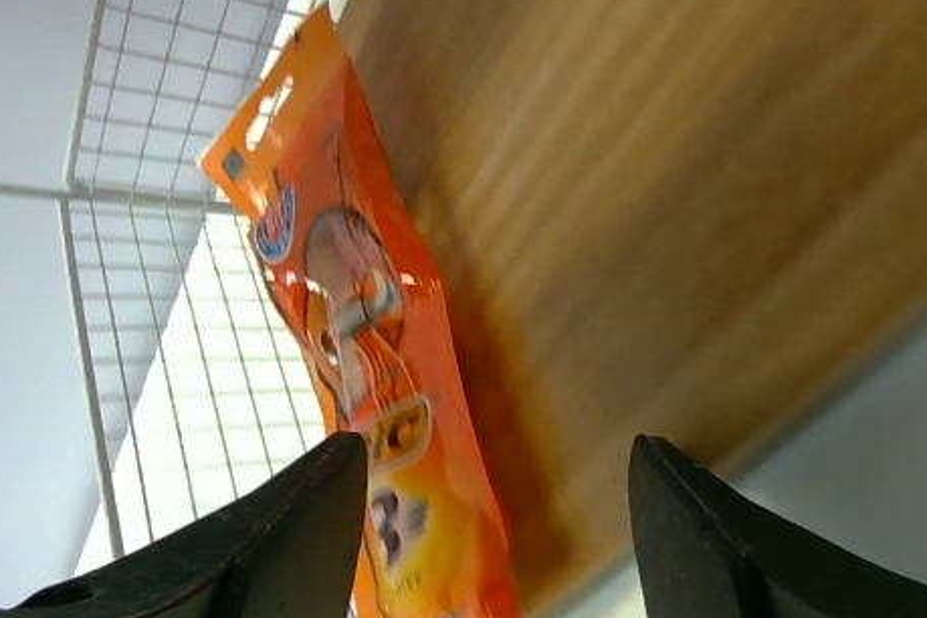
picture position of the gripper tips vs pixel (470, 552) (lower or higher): Higher
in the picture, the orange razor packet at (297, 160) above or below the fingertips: Above
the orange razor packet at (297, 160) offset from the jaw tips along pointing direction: 10.2 centimeters
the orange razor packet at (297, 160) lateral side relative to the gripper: Left
